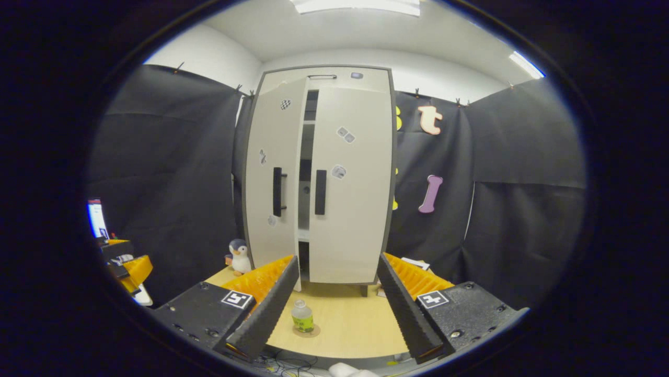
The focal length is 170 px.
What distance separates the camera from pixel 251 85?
1.053 meters

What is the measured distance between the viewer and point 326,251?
529 mm

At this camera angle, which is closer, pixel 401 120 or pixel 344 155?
pixel 344 155

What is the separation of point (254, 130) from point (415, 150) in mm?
935

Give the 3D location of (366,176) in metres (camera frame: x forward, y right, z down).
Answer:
(0.507, 0.096, -0.054)

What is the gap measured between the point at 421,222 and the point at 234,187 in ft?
4.591

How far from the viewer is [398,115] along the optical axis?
997 millimetres

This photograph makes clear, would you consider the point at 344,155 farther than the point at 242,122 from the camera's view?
No

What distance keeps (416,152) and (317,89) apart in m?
0.770

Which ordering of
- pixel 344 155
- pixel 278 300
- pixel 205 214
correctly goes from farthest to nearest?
pixel 205 214 > pixel 344 155 > pixel 278 300

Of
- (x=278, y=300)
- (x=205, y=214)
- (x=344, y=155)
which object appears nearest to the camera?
(x=278, y=300)

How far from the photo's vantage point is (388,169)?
1.673ft

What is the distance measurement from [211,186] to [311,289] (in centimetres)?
97.8

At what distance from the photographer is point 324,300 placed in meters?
0.579

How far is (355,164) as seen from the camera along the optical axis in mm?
500

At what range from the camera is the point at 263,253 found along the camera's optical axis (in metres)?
0.551

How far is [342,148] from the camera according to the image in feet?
1.612

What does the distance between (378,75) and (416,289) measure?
2.327 feet

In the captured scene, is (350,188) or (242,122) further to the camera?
(242,122)

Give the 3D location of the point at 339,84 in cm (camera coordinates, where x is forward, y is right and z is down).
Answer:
(49.3, 1.8, -44.6)

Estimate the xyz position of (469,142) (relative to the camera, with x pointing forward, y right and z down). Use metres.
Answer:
(0.888, 0.989, -0.418)

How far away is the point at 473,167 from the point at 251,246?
1449mm

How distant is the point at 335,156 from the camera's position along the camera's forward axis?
0.493m
